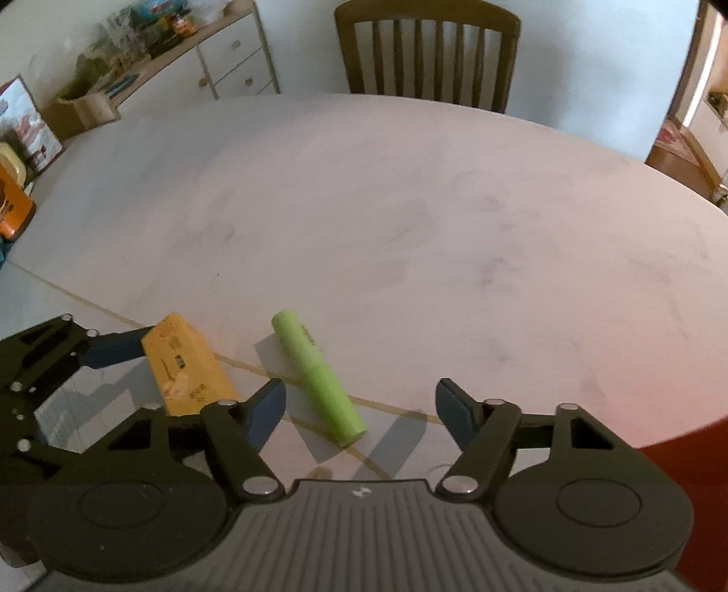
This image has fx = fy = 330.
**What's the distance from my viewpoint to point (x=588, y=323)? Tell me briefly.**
6.9 inches or so.

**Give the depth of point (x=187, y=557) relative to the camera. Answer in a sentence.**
It's roughly 1.4 inches from the lens.

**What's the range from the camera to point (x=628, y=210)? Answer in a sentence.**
Its depth is about 8.3 inches.

